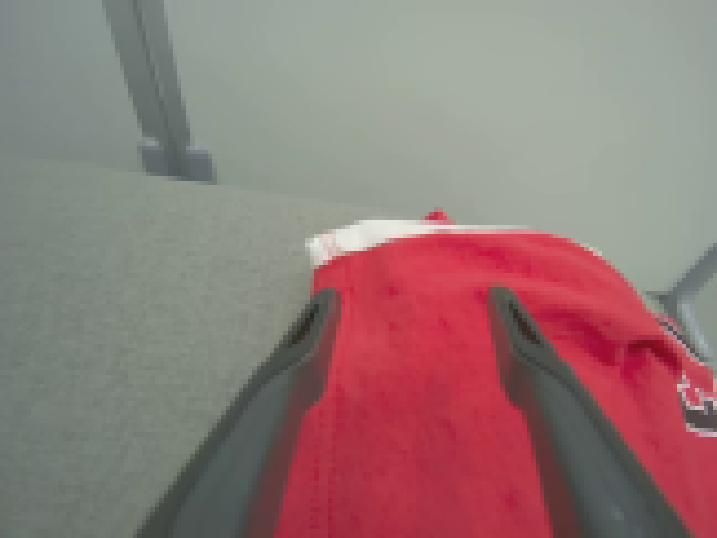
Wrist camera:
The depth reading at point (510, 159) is 560 mm.
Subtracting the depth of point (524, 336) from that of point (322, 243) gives 117 mm.
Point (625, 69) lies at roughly 451 mm from the camera.
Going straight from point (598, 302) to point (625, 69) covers 474 mm.
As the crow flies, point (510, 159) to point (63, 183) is 545 mm.
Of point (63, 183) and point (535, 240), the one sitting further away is point (63, 183).
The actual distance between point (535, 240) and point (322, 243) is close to 115 mm.
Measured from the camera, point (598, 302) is 161 mm away.
